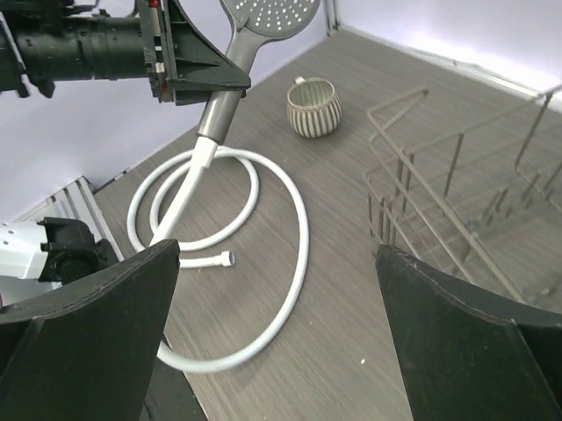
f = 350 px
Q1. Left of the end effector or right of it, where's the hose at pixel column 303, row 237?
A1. right

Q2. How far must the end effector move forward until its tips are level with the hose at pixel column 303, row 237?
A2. 0.222 m

